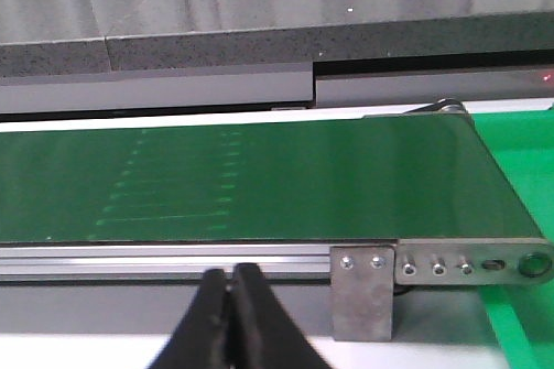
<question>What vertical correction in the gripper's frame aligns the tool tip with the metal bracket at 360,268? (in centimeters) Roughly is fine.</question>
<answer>Down: 8 centimeters</answer>
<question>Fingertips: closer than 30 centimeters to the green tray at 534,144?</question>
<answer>No</answer>
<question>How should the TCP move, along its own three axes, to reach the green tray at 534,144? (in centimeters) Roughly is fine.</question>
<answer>Right: 26 centimeters, down: 8 centimeters, forward: 34 centimeters</answer>
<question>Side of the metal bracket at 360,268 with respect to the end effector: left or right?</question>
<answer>Right</answer>
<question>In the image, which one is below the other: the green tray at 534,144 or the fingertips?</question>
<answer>The fingertips</answer>
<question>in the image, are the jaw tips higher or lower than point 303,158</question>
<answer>Lower</answer>
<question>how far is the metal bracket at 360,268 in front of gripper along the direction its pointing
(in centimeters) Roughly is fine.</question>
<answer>15 centimeters</answer>
